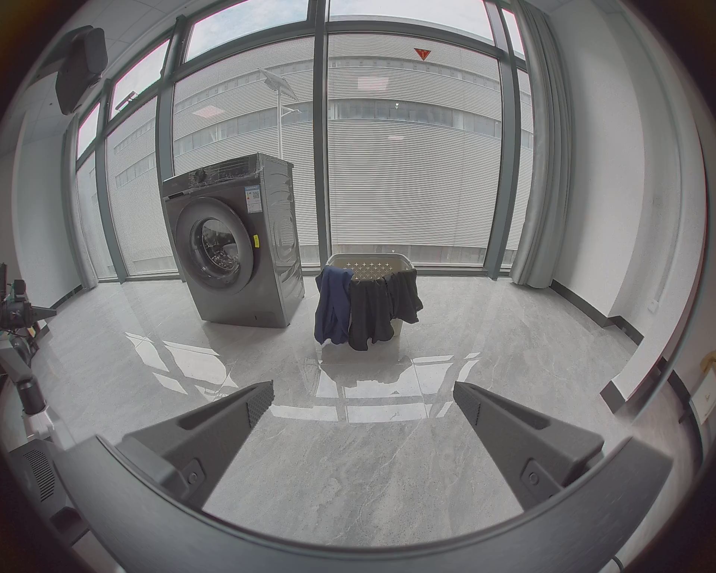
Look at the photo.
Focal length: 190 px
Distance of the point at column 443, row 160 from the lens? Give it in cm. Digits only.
127.2
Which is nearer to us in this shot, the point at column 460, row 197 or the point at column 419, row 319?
point at column 419, row 319
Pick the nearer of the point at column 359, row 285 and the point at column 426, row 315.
point at column 359, row 285
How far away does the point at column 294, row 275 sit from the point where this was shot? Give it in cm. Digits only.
108.7
